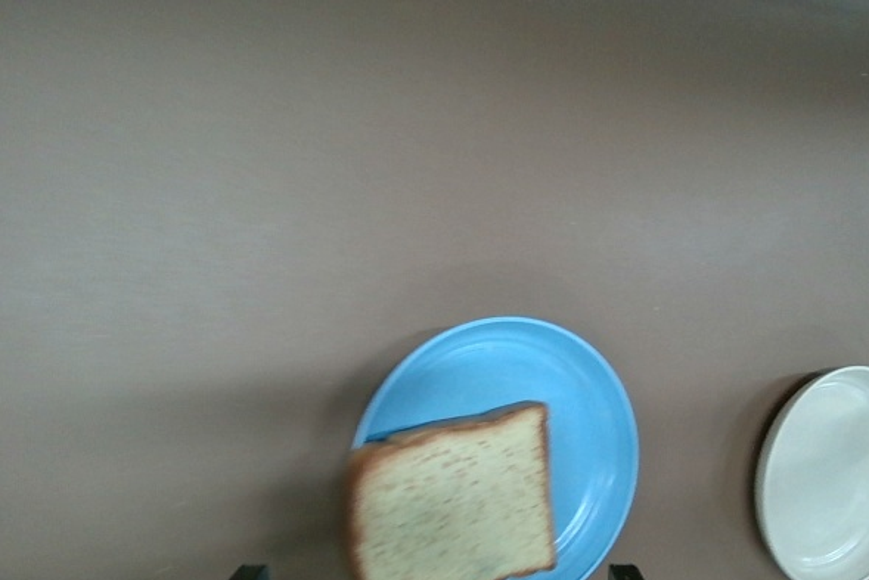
Query: Which way do you shift the gripper sideways to narrow the gap between it and the blue plate near [483, 365]?
Result: Right.
Query: Say whether the bread appears up or down from the blue plate near [483, 365] in the image.
Result: Down.
